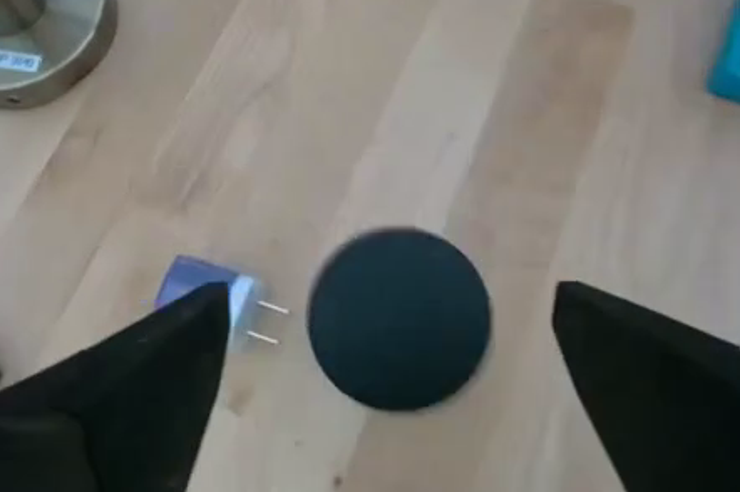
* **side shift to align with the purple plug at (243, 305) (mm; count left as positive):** +47
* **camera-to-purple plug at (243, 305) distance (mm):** 211
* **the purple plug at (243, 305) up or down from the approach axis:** down
